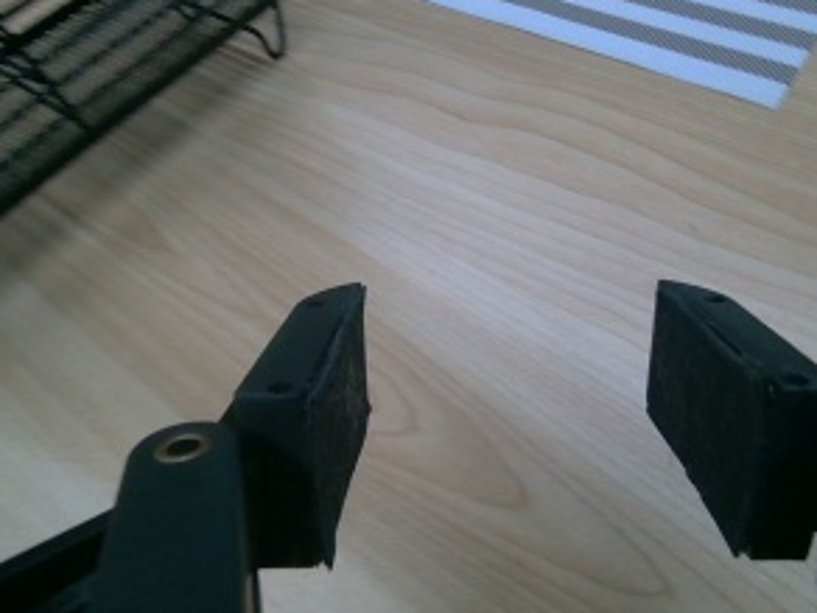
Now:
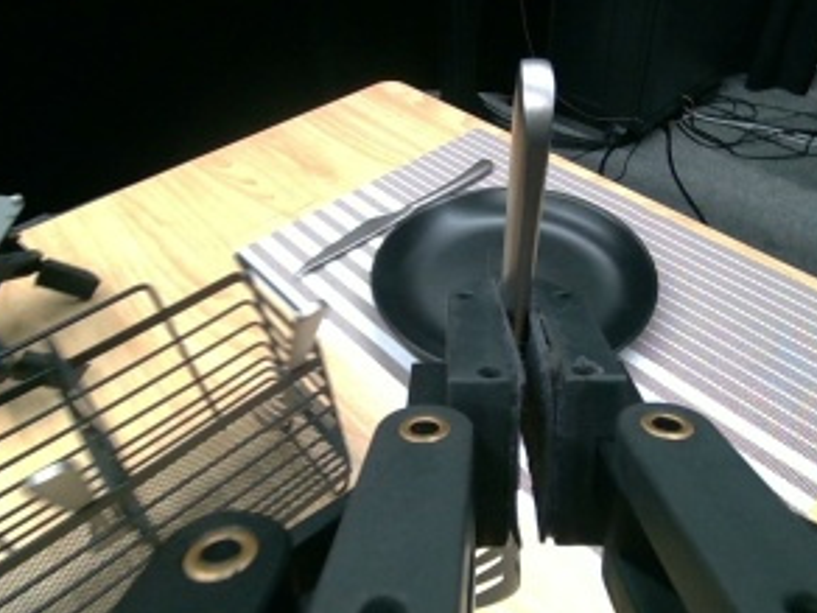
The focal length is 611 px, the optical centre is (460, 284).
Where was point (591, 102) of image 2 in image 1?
out of view
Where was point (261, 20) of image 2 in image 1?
out of view
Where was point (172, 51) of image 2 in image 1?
out of view
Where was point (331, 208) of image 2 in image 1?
out of view
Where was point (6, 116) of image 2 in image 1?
out of view
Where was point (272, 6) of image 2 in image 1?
out of view
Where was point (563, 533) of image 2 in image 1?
on the gripper
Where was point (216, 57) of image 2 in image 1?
out of view
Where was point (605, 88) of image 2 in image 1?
out of view
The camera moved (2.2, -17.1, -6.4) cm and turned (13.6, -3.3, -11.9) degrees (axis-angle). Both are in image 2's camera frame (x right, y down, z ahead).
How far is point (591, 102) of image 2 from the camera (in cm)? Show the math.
Match in image 1: out of view, so can't triangulate
Depth ≈ 178.3 cm
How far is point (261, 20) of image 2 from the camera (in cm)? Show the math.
Match in image 1: out of view, so can't triangulate
Depth ≈ 129.5 cm
